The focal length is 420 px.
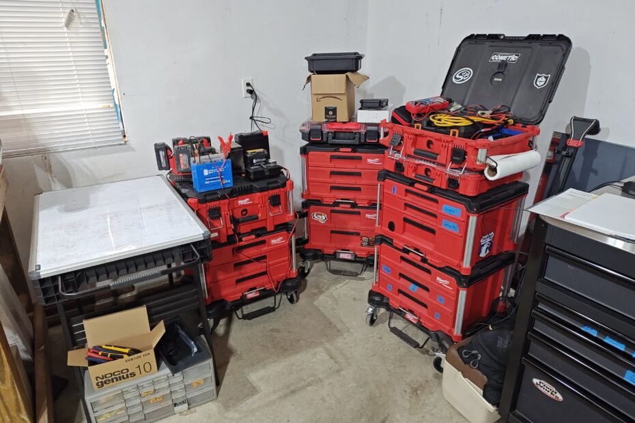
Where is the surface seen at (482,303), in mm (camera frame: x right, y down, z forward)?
(845, 471, 2154)

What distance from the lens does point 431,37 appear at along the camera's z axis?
2711mm

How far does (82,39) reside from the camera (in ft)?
7.30

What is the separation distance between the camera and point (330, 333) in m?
2.36

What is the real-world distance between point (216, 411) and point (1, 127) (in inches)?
70.2

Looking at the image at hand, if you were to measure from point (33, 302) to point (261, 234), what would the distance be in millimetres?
1369

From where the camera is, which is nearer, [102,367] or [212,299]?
[102,367]

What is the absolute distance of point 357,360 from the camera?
2.17 meters

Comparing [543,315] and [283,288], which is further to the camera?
[283,288]

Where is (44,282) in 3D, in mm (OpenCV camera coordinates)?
(-981, 256, 1507)

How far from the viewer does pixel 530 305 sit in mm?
1436

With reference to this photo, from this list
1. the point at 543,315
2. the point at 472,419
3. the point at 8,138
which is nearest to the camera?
the point at 543,315

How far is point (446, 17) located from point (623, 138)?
49.0 inches

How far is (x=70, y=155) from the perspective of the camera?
2.34 meters

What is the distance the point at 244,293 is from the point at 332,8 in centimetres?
202

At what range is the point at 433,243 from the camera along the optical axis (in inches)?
80.1

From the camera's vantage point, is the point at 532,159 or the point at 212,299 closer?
the point at 532,159

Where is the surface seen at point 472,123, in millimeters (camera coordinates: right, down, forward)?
(675, -386, 1833)

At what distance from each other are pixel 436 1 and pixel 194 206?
1.95 meters

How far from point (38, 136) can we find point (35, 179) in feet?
0.76

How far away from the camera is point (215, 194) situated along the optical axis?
2125mm

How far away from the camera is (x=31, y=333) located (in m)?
2.15

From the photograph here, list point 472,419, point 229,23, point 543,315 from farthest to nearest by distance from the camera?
1. point 229,23
2. point 472,419
3. point 543,315
